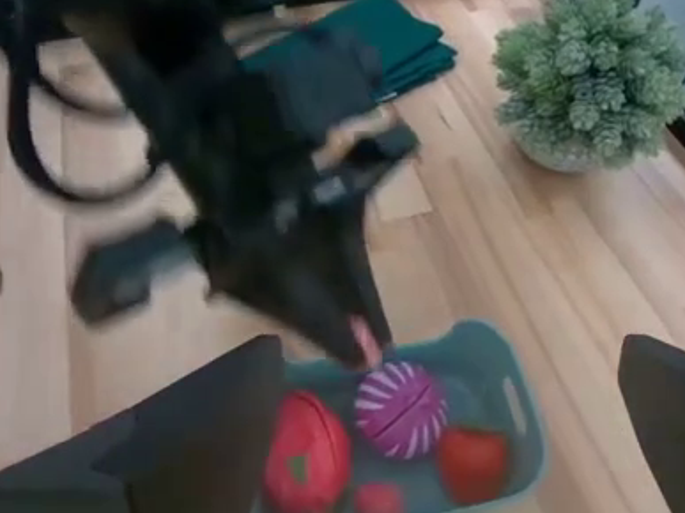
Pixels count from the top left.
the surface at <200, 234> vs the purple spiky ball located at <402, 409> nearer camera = surface at <200, 234>
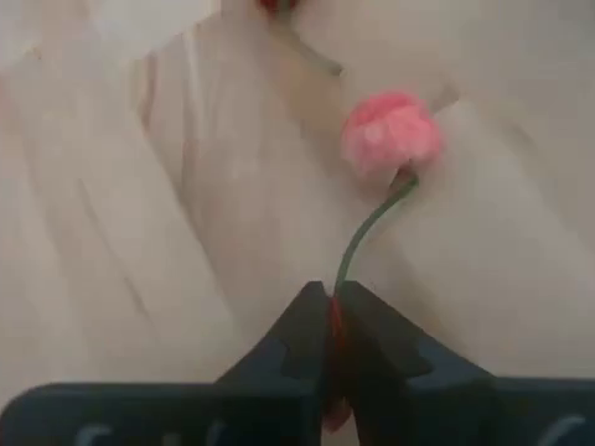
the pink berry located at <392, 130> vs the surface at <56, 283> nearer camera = pink berry located at <392, 130>
